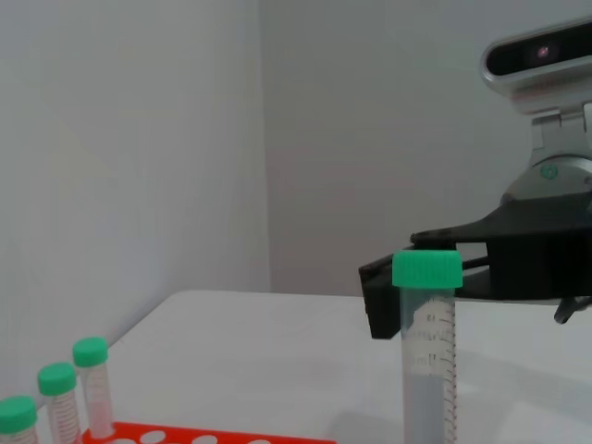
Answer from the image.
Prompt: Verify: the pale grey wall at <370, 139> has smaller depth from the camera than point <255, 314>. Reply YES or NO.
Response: NO.

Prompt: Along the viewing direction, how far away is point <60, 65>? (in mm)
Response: 525

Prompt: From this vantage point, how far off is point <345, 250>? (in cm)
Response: 105.9

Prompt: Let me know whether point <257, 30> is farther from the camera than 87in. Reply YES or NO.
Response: NO.

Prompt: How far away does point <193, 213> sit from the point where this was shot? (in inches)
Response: 31.1

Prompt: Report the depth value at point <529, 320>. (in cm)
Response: 64.2

